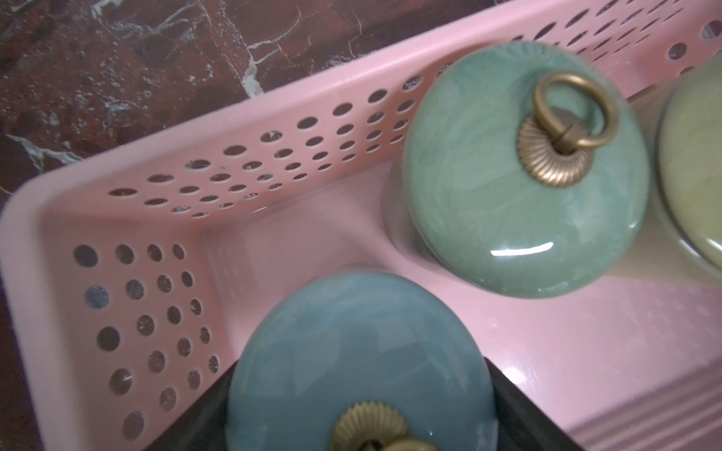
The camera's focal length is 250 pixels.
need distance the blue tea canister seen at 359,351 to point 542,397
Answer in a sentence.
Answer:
It comes to 0.158 m.
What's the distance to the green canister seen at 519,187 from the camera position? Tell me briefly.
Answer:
Maybe 0.072 m.
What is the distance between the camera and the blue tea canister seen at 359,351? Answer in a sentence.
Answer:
I'd say 0.068 m.
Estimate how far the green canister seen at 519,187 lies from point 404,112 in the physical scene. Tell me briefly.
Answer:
About 0.067 m apart.
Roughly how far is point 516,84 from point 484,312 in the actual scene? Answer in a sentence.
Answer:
The distance is about 0.129 m.
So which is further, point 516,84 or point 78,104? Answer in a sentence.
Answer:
The more distant is point 78,104.
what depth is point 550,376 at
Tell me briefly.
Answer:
Approximately 0.157 m.
